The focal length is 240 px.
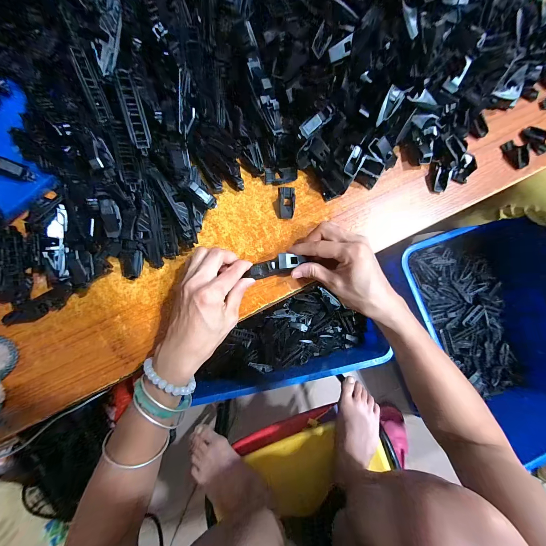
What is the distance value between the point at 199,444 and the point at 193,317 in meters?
0.376

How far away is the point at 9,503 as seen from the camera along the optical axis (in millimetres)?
485

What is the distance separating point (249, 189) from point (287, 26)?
0.176 meters

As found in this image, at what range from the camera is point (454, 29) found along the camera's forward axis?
26.4cm

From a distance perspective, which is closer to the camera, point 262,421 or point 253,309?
point 253,309

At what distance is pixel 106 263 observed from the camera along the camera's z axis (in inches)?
11.10

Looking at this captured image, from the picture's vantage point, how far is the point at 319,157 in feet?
0.962

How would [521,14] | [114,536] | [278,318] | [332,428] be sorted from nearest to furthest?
[114,536] < [521,14] < [332,428] < [278,318]

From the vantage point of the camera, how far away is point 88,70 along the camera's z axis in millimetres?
245

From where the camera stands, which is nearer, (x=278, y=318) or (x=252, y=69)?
(x=252, y=69)

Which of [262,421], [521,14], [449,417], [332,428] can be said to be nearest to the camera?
[449,417]

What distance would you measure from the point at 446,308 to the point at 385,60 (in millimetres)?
596

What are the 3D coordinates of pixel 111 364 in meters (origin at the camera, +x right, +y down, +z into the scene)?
(-0.183, 0.104, 0.274)

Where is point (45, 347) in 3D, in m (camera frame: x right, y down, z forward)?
(-0.257, 0.084, 0.272)

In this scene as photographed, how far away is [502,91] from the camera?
31.8cm

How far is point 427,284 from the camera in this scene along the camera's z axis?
2.135 feet

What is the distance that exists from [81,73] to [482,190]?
0.489 meters

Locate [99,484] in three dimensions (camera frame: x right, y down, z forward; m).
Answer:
(-0.165, 0.202, 0.230)

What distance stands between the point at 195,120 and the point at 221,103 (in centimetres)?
4.8

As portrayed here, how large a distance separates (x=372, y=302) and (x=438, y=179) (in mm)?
205

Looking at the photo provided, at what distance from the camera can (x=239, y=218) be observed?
30.4 centimetres

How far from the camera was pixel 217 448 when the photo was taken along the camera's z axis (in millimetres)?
448
